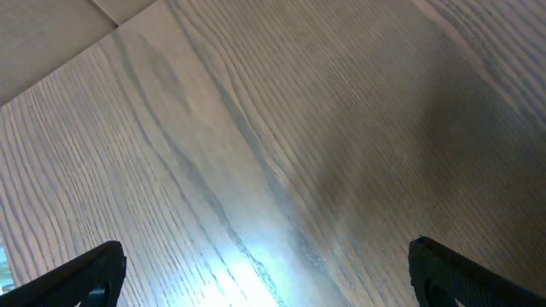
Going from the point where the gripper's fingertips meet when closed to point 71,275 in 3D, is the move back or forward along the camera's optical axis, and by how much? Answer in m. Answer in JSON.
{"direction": "back", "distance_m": 0.030}

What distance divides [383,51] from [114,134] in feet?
0.861

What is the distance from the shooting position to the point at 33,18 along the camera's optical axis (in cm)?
25.5

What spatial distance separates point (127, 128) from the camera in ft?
0.880

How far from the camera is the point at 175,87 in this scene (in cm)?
26.8

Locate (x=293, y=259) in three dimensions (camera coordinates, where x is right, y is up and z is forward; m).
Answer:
(0.015, -0.084, 0.220)

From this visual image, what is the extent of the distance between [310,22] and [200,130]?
0.143m

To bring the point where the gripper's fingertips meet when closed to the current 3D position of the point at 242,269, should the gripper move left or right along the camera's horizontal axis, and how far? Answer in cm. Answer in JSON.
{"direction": "left", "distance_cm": 2.5}

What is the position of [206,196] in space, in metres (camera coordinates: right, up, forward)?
(-0.060, -0.037, 0.242)

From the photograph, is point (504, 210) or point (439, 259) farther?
point (504, 210)

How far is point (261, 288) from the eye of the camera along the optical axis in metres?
0.220

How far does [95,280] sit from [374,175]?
197mm

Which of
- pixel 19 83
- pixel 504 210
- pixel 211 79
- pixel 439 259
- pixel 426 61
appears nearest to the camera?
pixel 439 259

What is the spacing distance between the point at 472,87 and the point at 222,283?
0.848 feet

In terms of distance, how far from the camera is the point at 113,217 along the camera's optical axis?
25.3cm

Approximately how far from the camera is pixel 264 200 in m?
0.232

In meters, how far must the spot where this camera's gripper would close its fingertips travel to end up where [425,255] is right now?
0.047

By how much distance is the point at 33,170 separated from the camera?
0.278 meters

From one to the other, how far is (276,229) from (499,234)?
164mm

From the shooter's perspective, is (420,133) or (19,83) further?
(19,83)

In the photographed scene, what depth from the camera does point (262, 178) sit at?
0.236m

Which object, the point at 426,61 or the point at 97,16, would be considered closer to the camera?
the point at 426,61

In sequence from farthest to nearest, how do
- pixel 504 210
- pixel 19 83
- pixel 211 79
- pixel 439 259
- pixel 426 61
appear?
pixel 19 83 → pixel 211 79 → pixel 426 61 → pixel 504 210 → pixel 439 259

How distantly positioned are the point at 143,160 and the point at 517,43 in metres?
0.336

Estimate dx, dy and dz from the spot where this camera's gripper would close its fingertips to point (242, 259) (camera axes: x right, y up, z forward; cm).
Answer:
(-2.5, -5.3, 13.1)

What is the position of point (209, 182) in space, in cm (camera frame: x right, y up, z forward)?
(-5.7, -2.4, 24.4)

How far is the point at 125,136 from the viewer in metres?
0.267
